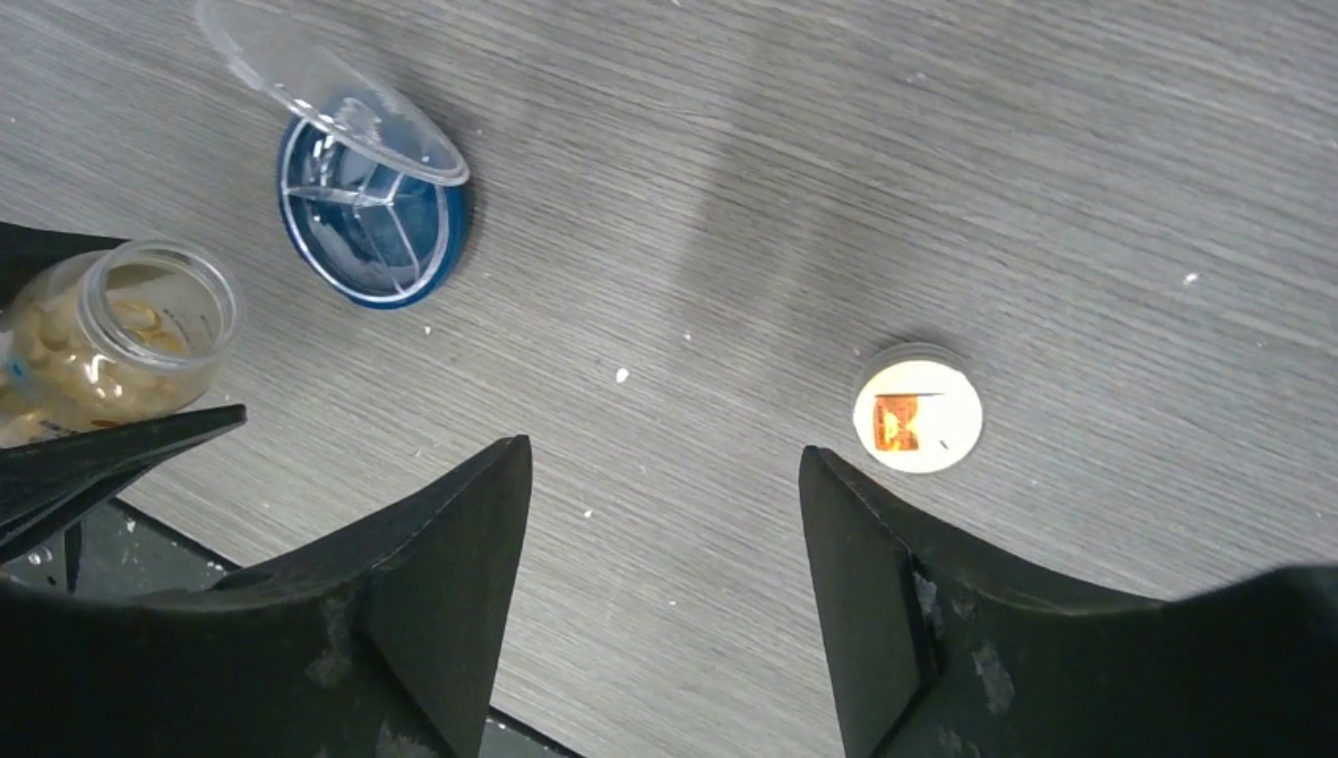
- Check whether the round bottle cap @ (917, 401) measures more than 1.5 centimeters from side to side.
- yes
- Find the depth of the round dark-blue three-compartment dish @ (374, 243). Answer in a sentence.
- It's 25 centimeters away.
